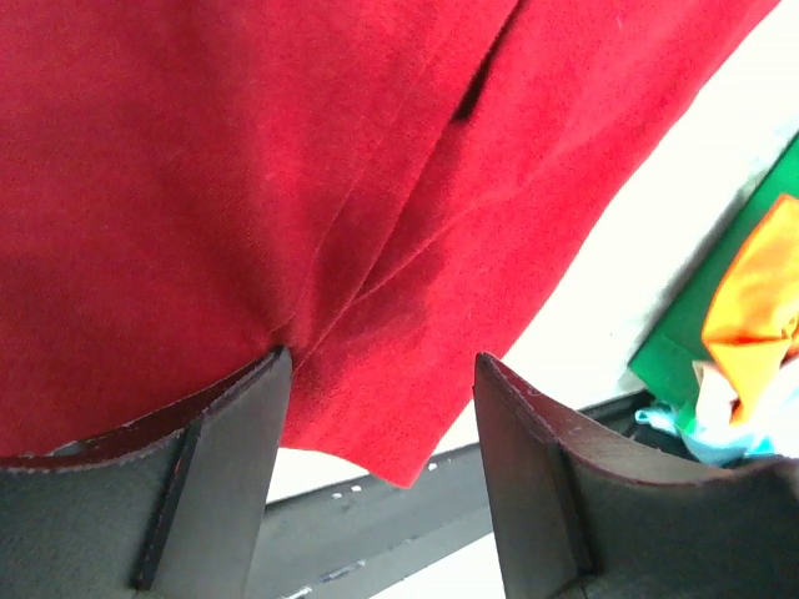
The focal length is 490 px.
- distance camera the red cloth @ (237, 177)
[A] 238 millimeters
[B] 114 millimeters
- B
- How far laterally do the gripper fingers have to travel to be aligned with the red cloth?
[A] left 32 millimeters
[B] right 32 millimeters
- A
